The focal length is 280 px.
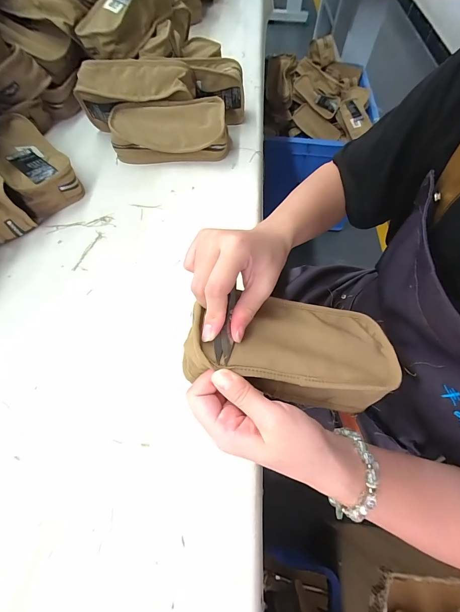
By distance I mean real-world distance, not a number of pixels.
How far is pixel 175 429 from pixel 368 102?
1.251m

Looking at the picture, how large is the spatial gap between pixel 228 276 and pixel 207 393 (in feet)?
0.291

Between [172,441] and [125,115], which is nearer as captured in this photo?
[172,441]

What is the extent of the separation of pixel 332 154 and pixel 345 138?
101mm

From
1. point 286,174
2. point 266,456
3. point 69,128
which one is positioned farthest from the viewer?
point 286,174

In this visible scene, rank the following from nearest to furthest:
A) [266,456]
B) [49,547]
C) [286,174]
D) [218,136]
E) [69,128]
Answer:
1. [266,456]
2. [49,547]
3. [218,136]
4. [69,128]
5. [286,174]

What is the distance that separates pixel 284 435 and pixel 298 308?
0.429 feet

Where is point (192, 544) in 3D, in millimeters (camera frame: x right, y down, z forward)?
(-31, 206, 257)

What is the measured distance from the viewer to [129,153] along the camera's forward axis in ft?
1.527

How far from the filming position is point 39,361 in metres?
0.331

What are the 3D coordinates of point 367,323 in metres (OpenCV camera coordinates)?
(0.143, 0.017, 0.286)

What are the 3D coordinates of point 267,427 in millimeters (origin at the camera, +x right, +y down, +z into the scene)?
(26, 81, 192)

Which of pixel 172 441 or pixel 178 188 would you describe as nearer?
pixel 172 441

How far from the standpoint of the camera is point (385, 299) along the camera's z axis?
1.000ft

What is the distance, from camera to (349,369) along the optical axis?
0.241 m

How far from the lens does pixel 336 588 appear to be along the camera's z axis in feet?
2.151

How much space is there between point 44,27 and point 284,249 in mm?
643

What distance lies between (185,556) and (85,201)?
460 mm

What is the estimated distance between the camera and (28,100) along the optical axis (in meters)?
0.485

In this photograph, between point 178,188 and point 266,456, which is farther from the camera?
point 178,188

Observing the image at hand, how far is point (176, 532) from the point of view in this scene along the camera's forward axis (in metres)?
0.263

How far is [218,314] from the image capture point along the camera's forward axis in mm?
216

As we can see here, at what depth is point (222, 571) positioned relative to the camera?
248mm
